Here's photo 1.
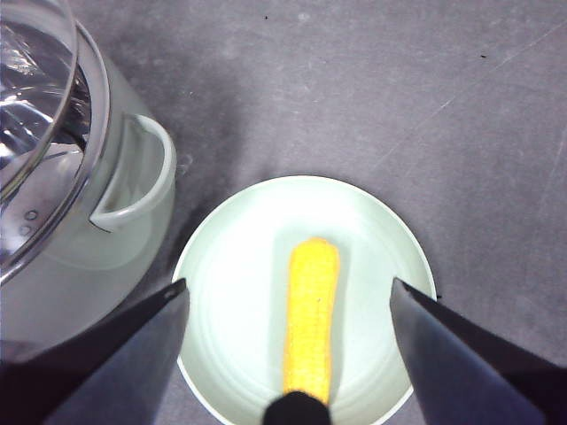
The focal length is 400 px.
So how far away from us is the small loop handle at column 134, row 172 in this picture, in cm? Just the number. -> 25.0
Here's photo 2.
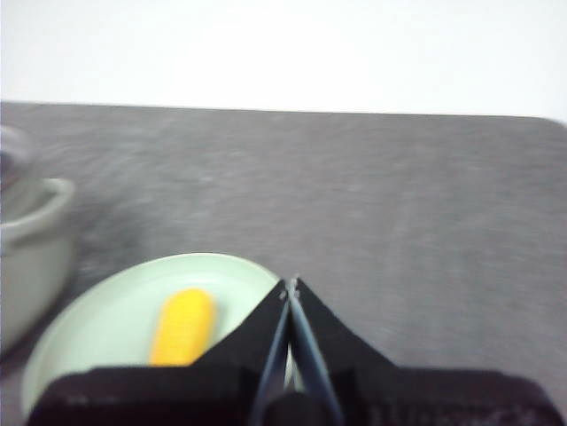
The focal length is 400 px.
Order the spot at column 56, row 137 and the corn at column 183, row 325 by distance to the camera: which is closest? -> corn at column 183, row 325
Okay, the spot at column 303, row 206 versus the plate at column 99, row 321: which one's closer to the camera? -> plate at column 99, row 321
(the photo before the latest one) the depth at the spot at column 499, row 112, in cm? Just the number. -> 37.3
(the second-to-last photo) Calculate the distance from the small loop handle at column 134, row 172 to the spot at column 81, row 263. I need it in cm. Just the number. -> 6.2
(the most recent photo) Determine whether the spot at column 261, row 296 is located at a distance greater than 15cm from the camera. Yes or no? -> Yes.
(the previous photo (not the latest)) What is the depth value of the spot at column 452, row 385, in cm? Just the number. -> 9.3
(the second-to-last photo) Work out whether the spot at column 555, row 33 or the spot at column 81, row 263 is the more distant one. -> spot at column 555, row 33
